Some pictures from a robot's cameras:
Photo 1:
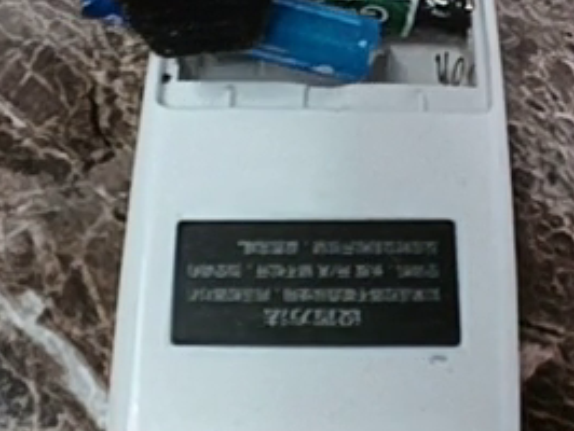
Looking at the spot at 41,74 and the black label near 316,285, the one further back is the spot at 41,74.
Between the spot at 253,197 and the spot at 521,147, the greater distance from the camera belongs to the spot at 521,147.
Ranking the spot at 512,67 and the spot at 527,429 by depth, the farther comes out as the spot at 512,67.
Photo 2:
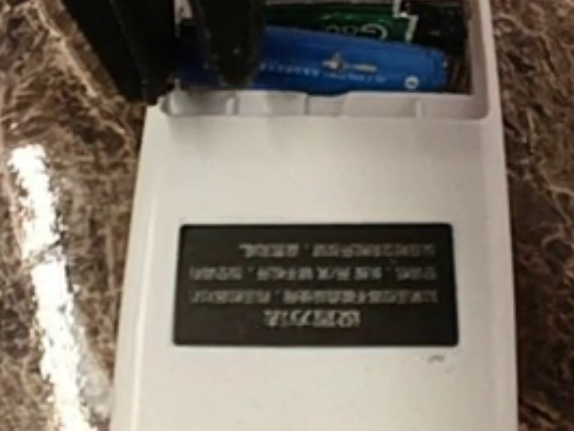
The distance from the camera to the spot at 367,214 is 99 millimetres.
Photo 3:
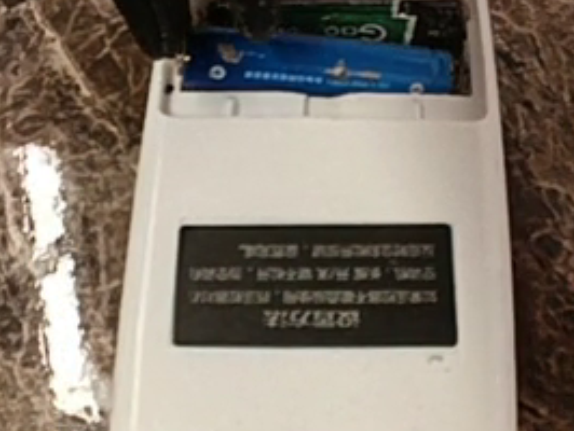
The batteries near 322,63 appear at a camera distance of 111 millimetres.
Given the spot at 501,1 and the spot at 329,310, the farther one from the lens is the spot at 501,1.
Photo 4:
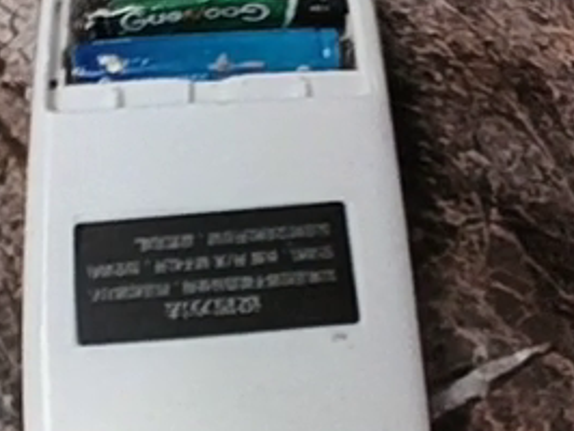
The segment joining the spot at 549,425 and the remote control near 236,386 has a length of 52 millimetres.
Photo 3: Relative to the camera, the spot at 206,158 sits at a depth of 104 millimetres.
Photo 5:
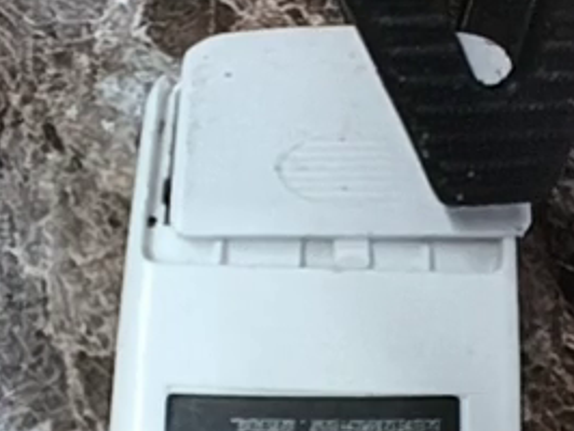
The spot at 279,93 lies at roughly 103 millimetres from the camera.
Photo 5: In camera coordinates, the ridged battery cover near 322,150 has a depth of 100 millimetres.
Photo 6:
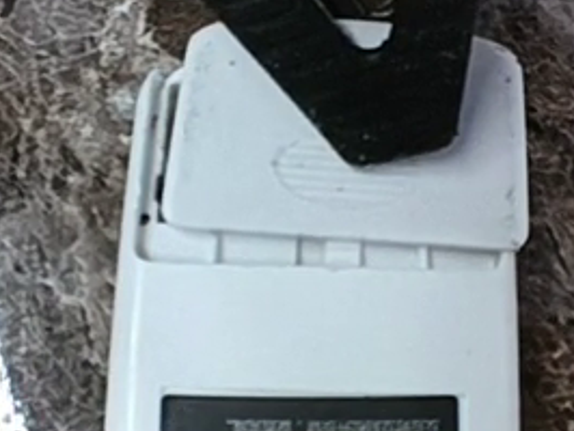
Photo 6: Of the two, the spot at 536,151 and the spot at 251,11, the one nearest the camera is the spot at 251,11.
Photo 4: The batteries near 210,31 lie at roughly 115 millimetres from the camera.
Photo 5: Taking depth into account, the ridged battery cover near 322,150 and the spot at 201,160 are 16 millimetres apart.
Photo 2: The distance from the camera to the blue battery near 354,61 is 110 millimetres.
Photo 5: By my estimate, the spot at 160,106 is 106 millimetres from the camera.
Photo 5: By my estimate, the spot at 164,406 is 89 millimetres from the camera.
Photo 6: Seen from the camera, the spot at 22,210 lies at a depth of 118 millimetres.
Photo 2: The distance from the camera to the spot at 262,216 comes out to 99 millimetres.
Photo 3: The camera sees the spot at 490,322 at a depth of 93 millimetres.
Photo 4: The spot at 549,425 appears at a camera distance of 109 millimetres.
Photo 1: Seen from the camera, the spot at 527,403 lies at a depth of 109 millimetres.
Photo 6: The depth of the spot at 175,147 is 100 millimetres.
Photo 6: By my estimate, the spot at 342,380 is 90 millimetres from the camera.
